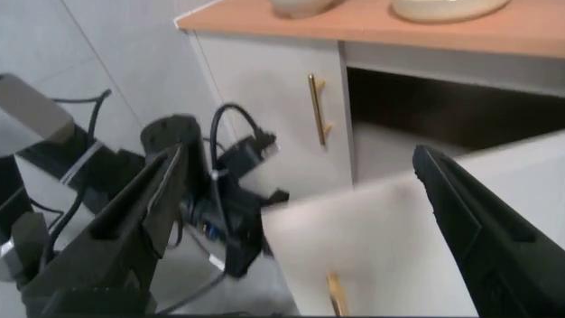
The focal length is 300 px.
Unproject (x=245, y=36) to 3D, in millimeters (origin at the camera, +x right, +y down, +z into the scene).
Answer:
(-70, -234, 563)

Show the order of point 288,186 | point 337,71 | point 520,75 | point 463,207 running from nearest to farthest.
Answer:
point 463,207
point 520,75
point 337,71
point 288,186

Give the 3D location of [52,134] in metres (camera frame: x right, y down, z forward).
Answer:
(-0.234, -0.025, 0.295)

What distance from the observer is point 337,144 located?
58.6cm

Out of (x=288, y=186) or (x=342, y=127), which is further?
(x=288, y=186)

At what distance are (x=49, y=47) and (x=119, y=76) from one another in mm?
127

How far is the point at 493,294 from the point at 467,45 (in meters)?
0.319

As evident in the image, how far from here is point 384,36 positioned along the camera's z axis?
1.200ft

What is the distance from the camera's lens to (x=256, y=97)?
0.676m

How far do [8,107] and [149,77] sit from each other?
427 millimetres

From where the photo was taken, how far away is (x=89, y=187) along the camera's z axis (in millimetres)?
322

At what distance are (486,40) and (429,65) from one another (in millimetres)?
78

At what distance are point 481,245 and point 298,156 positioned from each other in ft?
2.116

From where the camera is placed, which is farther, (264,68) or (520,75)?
(264,68)

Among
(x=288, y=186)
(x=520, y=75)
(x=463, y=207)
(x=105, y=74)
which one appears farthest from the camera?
(x=288, y=186)

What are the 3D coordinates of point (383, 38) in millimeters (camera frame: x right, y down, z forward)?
(125, -150, 367)

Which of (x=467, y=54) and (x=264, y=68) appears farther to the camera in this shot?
(x=264, y=68)

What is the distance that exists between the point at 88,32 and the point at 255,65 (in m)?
0.333

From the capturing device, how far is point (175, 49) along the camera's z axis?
27.43 inches

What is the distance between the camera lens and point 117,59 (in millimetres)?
624

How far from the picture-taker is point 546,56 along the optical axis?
0.274 metres

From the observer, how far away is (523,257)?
6.8 cm

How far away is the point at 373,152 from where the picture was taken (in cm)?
74.6
